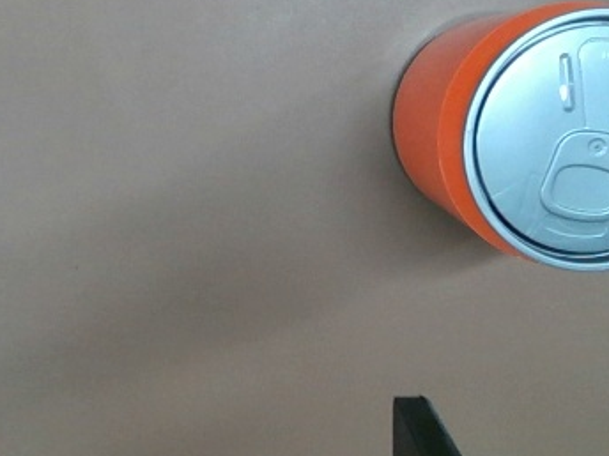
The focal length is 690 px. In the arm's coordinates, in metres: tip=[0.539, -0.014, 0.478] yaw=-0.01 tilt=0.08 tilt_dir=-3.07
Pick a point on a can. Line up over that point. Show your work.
Can: at (565, 126)
Going straight down, the gripper lands at: (261, 161)
Error right in the image ≈ 0.197 m
Error up in the image ≈ 0.045 m
Image right, in the arm's axes = (cos(yaw), sin(yaw)) = (cos(-0.01), sin(-0.01)) = (1.000, -0.010)
Image up, in the arm's axes = (-sin(yaw), cos(yaw)) = (0.010, 1.000)
Move = error right × image right + error up × image up = 0.197 × (1.000, -0.010) + 0.045 × (0.010, 1.000) = (0.197, 0.043) m
New position = tip + move = (0.539, -0.014) + (0.197, 0.043) = (0.736, 0.029) m
Distance to move = √(0.197² + 0.043²) = 0.202 m
Lined up to begin with (within 0.02 m)? 0.202 ≥ 0.02, so no
